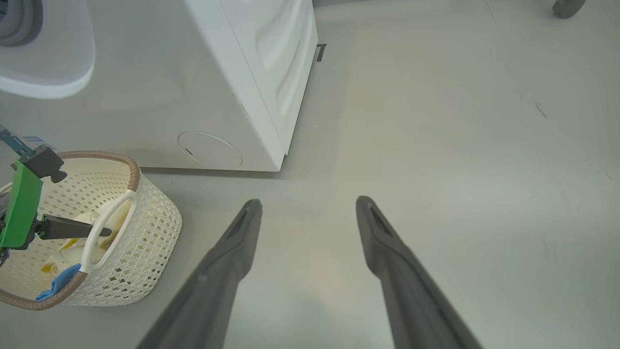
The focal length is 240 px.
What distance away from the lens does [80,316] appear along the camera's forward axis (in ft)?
1.313

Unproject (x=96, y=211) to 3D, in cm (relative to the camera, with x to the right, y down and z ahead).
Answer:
(-43.9, 7.8, 48.6)

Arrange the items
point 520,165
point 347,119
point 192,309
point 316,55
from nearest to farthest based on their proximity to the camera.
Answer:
point 192,309 < point 520,165 < point 347,119 < point 316,55

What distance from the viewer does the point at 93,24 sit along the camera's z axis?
228 mm

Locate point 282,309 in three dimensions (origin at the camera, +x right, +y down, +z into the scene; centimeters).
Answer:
(-3.7, 19.2, 33.8)

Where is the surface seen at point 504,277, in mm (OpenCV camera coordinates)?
(255, 135, 305)

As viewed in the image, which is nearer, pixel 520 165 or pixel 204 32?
pixel 204 32

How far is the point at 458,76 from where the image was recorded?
1.679 feet

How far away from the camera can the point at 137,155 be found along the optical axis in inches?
18.42

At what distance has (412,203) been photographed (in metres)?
0.384

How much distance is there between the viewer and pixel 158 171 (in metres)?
0.541

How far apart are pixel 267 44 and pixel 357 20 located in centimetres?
49.3

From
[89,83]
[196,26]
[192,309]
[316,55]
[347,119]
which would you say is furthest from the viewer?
[316,55]

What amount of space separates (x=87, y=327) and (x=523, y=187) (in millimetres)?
744

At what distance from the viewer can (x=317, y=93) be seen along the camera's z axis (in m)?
0.569

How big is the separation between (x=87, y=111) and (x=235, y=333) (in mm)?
403

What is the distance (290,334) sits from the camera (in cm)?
32.0

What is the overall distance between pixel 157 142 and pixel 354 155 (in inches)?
13.85

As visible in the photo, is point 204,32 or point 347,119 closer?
point 204,32

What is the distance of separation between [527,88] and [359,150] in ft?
1.167

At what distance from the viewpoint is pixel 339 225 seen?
0.387 meters

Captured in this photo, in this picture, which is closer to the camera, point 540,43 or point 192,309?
point 192,309

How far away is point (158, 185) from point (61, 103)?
21.7cm
